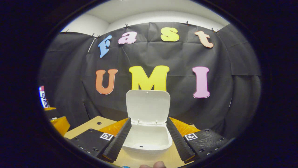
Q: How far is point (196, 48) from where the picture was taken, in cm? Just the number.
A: 51.3
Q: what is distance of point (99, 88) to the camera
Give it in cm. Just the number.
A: 70.0
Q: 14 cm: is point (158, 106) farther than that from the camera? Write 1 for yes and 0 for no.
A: 1
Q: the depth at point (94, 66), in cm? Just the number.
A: 70.4
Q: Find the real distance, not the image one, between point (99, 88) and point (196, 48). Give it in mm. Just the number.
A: 1129
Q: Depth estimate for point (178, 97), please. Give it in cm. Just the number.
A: 56.9
